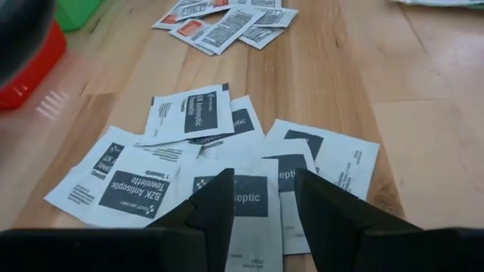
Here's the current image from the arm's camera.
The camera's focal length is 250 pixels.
Is the claim 'the red bin at 19,88 is not on the left side of the photo' correct? no
Is the claim 'the red bin at 19,88 is not on the right side of the photo' correct? yes
